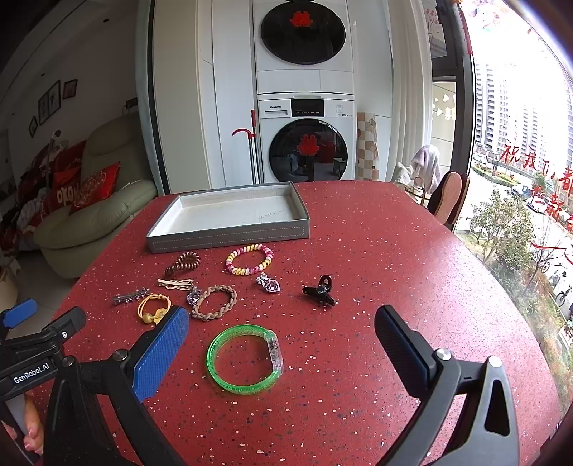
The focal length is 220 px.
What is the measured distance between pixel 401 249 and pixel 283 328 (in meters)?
0.240

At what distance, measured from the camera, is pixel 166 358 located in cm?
8.0

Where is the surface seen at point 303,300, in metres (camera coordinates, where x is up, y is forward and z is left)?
(-0.067, 0.258, -0.028)

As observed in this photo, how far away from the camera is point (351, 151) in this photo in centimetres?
126.6

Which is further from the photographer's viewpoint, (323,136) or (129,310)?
(323,136)

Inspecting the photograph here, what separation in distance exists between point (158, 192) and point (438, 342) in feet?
4.594

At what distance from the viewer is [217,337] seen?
0.203 metres

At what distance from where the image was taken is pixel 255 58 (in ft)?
3.095

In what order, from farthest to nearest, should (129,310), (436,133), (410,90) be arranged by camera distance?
1. (436,133)
2. (410,90)
3. (129,310)

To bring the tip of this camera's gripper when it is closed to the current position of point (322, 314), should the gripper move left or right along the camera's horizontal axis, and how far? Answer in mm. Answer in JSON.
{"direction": "right", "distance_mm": 47}

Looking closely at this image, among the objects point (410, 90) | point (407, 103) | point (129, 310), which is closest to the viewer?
point (129, 310)

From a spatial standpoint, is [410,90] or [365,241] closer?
[365,241]

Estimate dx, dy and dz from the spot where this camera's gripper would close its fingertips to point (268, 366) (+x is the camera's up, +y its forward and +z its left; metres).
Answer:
(-0.080, 0.059, 0.013)

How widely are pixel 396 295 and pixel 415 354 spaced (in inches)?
8.36

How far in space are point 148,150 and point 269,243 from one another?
1.107 meters

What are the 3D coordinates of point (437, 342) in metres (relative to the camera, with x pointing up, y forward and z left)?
(-0.109, 0.182, -0.175)

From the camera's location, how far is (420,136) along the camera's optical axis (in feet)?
2.912

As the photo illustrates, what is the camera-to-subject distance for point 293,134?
121.5cm

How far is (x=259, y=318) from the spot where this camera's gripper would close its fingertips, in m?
0.122

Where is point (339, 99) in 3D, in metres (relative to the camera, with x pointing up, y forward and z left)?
(0.866, 1.079, -0.352)

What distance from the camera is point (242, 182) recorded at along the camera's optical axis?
56.38 inches

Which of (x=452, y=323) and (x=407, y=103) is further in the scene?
(x=407, y=103)

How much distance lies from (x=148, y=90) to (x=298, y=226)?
3.834 feet

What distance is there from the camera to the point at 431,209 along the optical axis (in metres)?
0.762

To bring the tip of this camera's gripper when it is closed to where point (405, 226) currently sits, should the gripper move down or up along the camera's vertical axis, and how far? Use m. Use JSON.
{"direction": "up", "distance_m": 0.073}

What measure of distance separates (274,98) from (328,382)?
4.433ft

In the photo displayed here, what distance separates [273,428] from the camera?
0.135m
